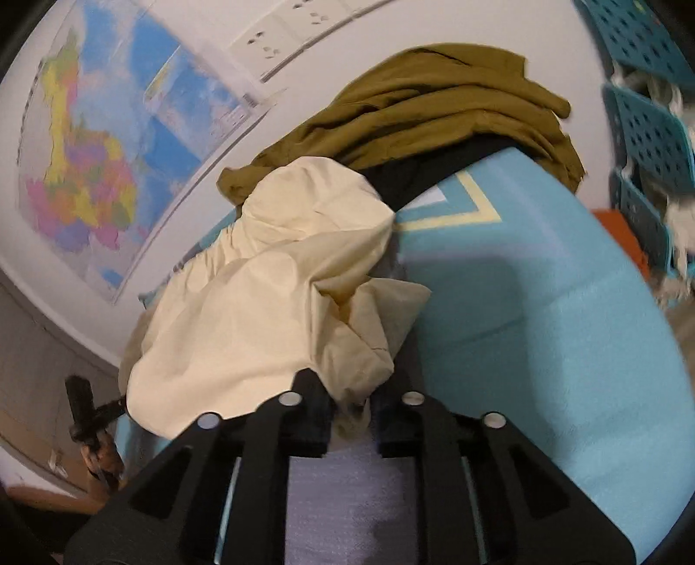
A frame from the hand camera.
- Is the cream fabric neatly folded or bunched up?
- Bunched up
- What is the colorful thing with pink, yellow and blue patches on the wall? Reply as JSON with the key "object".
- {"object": "map"}
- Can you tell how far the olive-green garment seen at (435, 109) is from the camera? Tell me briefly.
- The estimated depth of the olive-green garment seen at (435, 109) from the camera is 7.8 inches.
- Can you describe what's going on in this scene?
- A black two-fingered gripper is holding a bunched-up cream cloth above a blue surface. An olive-colored cloth lies behind it, with a colorful poster and white outlet plates on the wall. Teal perforated baskets stand at the right, and a hand holding a black device is visible at the lower left.
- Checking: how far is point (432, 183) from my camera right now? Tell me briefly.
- In this image, the depth of point (432, 183) is roughly 8.1 inches.
